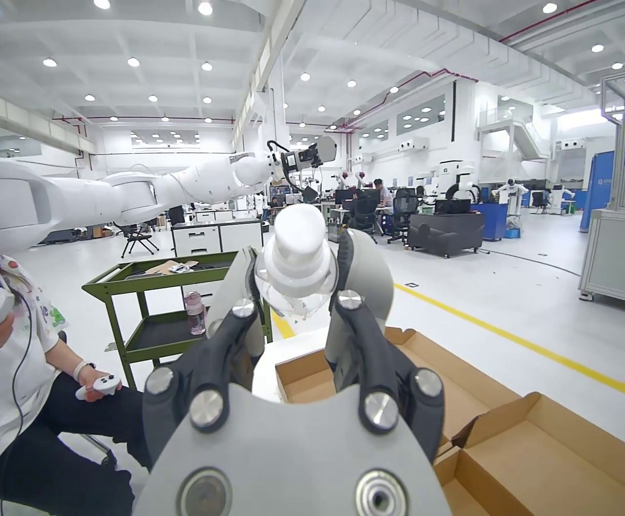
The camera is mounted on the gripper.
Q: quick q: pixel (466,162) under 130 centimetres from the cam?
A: No
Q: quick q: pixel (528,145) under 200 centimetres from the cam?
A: No
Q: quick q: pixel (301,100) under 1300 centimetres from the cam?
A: Yes
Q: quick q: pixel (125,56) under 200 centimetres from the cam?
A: No
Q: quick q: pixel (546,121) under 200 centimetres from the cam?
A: No
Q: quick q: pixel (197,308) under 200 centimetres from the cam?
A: Yes
